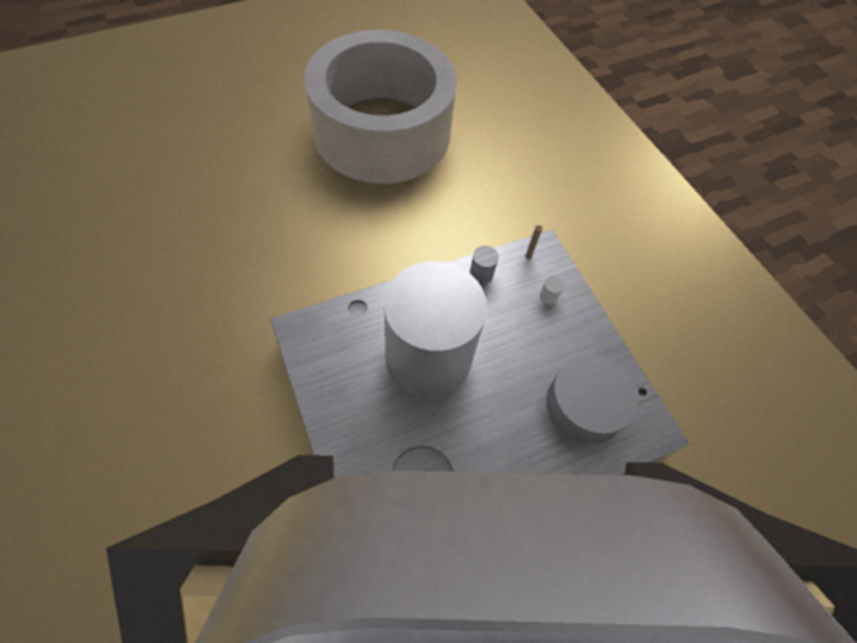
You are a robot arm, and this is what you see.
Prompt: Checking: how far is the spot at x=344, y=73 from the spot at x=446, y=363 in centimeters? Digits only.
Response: 26.1

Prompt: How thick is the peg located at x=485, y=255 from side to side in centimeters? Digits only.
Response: 1.5

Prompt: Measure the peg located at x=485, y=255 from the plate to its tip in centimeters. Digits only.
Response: 1.8

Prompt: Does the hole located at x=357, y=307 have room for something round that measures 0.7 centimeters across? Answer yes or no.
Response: Yes.

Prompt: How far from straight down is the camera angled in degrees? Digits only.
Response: 29

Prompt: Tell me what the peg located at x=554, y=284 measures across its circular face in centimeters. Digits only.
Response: 1.1

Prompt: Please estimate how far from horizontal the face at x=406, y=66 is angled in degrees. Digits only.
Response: 90

